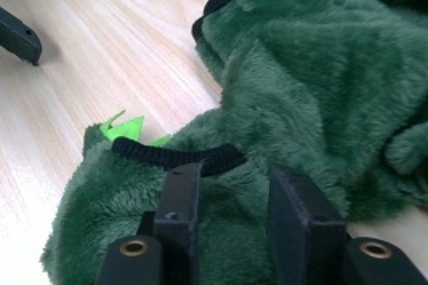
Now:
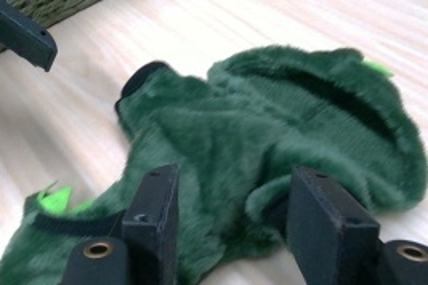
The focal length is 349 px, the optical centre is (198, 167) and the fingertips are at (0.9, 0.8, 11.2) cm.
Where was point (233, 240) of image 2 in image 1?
[359, 197]
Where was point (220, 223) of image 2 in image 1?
[356, 169]
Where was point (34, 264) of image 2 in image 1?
[119, 202]
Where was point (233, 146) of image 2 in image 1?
[385, 65]
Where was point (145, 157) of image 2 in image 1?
[250, 79]
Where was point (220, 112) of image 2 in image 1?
[361, 23]
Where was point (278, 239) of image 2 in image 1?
[415, 198]
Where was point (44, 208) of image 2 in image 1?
[112, 140]
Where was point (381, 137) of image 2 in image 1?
out of view
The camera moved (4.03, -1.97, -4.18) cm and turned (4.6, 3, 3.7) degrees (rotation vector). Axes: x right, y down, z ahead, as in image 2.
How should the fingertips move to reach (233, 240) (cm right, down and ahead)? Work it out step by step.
Match in image 1: (359, 197)
Lens distortion: small
Without the rotation = (359, 197) rotated by (-4.6, -3, -3.7) degrees = (341, 215)
Parallax in x = 341 - 233 = 108 px
Pixels from centre = 341 - 198 = 143 px
Depth = (focal length * move right - pixels from centre * move ahead) / parallax = (349 * 4.03 - 143 * (-4.18)) / 108 = (1406.47 - (-597.74)) / 108 = 2004.21 / 108 = 18.6 cm
Right of the camera = (x - centre x) * depth / focal length = (233 - 198) * 18.6 / 349 = 1.9 cm
Down from the camera = (y - centre y) * depth / focal length = (240 - 167) * 18.6 / 349 = 3.9 cm
Offset = (right, down, depth) - fingertips = (1.9, 3.9, 18.6) - (0.9, 0.8, 11.2) = (1.0, 3.1, 7.4) cm
Between the fingers? no
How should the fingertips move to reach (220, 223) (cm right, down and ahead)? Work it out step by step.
Match in image 1: (356, 169)
Lens distortion: small
Without the rotation = (356, 169) rotated by (-4.6, -3, -3.7) degrees = (336, 187)
Parallax in x = 336 - 220 = 116 px
Pixels from centre = 336 - 198 = 138 px
Depth = (focal length * move right - pixels from centre * move ahead) / parallax = (349 * 4.03 - 138 * (-4.18)) / 116 = (1406.47 - (-576.84)) / 116 = 1983.31 / 116 = 17.1 cm
Right of the camera = (x - centre x) * depth / focal length = (220 - 198) * 17.1 / 349 = 1.1 cm
Down from the camera = (y - centre y) * depth / focal length = (223 - 167) * 17.1 / 349 = 2.7 cm
Offset = (right, down, depth) - fingertips = (1.1, 2.7, 17.1) - (0.9, 0.8, 11.2) = (0.2, 1.9, 5.9) cm
Between the fingers? no
